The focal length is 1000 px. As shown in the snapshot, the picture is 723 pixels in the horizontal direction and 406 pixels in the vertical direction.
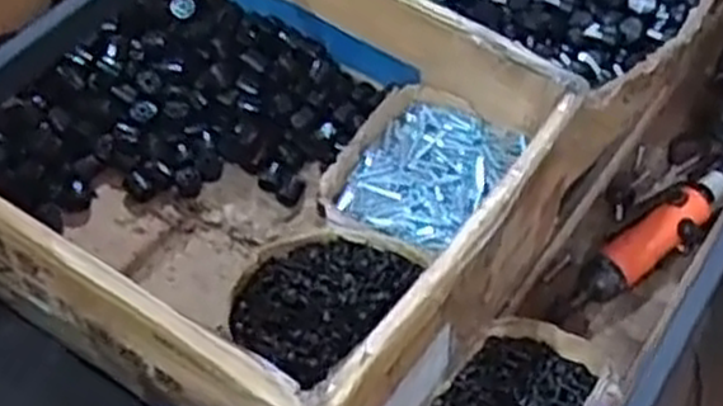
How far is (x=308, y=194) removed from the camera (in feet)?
2.979

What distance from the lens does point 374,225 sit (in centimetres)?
80.3

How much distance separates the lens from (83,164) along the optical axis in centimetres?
90.8

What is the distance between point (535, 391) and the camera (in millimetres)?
765

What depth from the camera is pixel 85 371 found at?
834mm

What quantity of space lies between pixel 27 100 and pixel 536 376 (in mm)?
511

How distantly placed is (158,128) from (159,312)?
0.321 m

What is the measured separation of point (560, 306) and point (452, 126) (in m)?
0.190

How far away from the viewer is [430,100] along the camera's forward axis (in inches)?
34.67

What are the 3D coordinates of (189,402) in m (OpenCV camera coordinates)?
(-0.110, 0.131, 0.690)

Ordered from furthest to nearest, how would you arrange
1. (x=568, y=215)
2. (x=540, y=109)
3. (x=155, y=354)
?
(x=568, y=215)
(x=540, y=109)
(x=155, y=354)

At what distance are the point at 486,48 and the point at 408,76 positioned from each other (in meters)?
0.118

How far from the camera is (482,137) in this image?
0.847 meters

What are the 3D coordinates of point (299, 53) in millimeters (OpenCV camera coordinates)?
(-57, -141, 949)

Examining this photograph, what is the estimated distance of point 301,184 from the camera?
0.913 meters

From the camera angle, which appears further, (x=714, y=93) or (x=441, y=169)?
(x=714, y=93)

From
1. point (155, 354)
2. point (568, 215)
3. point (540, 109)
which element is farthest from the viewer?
point (568, 215)

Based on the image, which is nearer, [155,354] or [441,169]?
[155,354]

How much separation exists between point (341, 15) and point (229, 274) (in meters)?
0.248

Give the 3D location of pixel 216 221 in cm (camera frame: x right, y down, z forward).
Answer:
(-12.4, 1.5, 90.3)

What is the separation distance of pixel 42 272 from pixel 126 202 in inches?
8.46

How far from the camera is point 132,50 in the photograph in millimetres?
956
